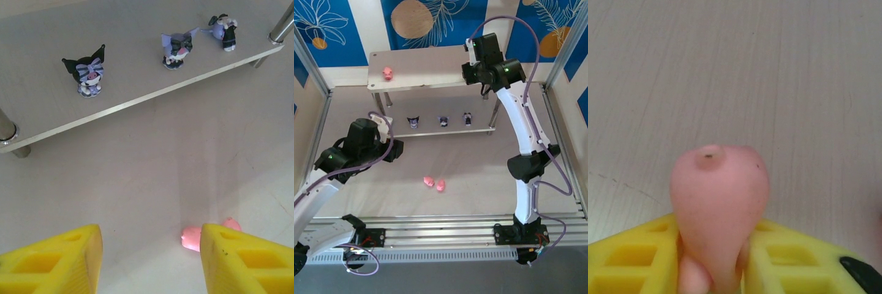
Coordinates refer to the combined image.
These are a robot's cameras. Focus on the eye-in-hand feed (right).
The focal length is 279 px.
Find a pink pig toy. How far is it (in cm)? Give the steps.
Position in the image: (720, 194)
Edge pixels: (677, 220), (758, 220)
Span in pixels = 758 − 677 = 81 px
True span ≈ 2.3 cm
Distance = focal length × true span / span in pixels = 279 × 2.3 / 81 = 7.9 cm
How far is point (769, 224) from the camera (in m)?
0.082
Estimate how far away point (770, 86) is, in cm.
12.9
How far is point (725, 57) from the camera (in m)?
0.136
